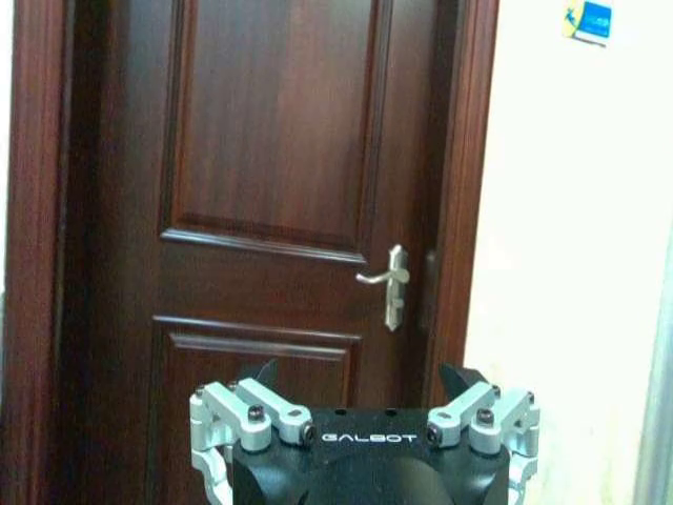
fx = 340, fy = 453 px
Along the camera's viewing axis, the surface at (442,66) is 74.3 centimeters out.
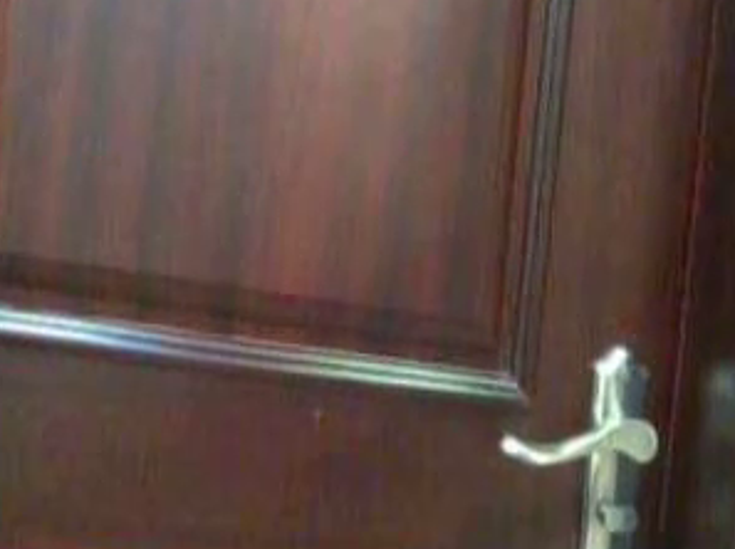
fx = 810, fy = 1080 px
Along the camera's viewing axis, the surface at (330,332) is 59.0 centimeters out.
